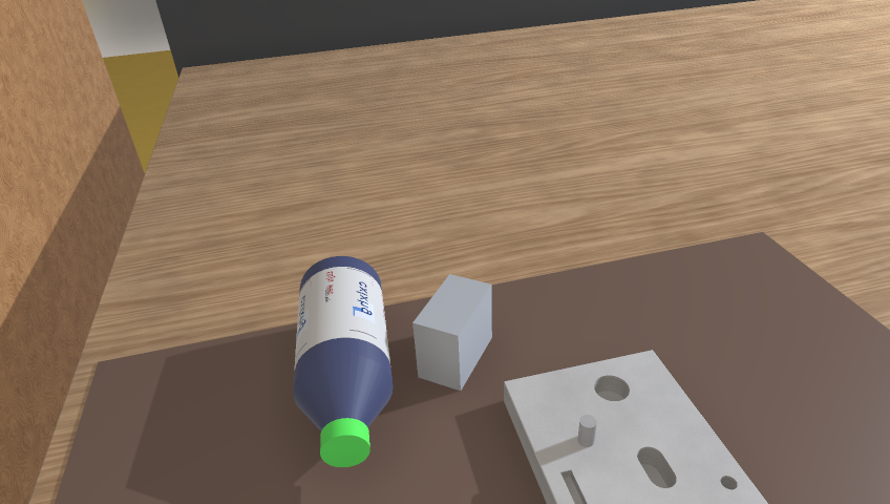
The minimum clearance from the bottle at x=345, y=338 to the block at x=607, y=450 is 3.1 inches.
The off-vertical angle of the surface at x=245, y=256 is 90°.
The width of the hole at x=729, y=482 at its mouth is 0.4 inches.
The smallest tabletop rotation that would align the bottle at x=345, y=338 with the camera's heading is 7°.
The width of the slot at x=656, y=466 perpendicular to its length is 0.6 inches.
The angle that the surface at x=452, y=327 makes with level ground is 0°.
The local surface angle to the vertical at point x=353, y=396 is 50°.
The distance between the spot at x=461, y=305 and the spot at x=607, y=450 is 5.5 inches.
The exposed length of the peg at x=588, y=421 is 0.7 inches.
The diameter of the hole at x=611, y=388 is 0.9 inches.
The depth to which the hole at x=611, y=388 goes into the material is 0.6 inches.
